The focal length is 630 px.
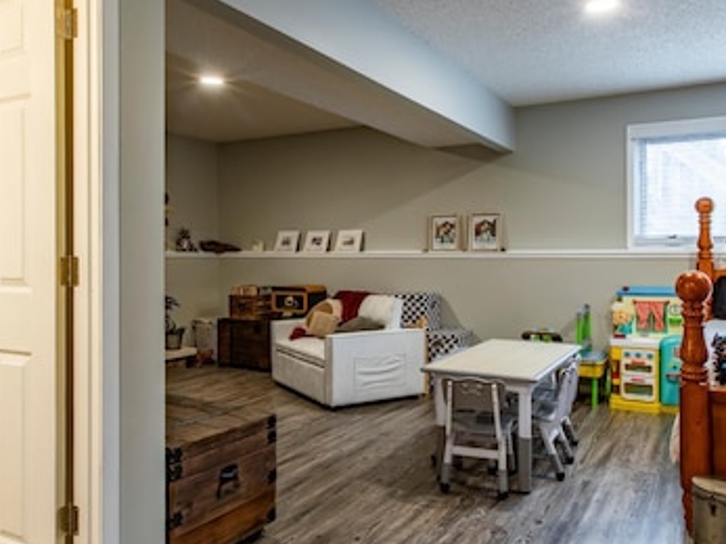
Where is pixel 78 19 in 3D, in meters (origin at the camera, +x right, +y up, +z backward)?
(-0.86, 0.76, -1.87)

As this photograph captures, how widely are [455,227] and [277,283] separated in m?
2.28

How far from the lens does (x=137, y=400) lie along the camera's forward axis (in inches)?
79.8

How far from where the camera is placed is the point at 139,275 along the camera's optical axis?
203cm

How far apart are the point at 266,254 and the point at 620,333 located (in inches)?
155

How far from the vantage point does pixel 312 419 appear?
4632 millimetres

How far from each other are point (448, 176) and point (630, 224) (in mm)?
1731

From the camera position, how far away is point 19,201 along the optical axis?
1970mm

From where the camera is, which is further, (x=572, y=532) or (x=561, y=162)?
(x=561, y=162)

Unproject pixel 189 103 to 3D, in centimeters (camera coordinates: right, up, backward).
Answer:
(-158, 153, -567)

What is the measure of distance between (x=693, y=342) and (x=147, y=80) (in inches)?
95.1

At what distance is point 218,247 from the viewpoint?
748cm

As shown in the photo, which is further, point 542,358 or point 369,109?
point 369,109

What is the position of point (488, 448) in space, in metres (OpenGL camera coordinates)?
(0.64, -0.90, -3.22)

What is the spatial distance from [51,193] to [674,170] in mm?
4856

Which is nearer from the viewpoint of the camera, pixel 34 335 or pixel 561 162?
pixel 34 335

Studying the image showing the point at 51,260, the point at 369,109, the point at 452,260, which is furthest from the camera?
the point at 452,260

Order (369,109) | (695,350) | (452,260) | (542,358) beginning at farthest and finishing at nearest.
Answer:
(452,260) > (369,109) > (542,358) > (695,350)

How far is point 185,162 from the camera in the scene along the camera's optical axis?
727 cm

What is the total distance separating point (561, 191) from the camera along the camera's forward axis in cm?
557

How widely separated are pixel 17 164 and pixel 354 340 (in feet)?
10.8

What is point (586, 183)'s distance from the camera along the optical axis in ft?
17.9

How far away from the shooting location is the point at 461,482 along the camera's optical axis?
3.30 meters
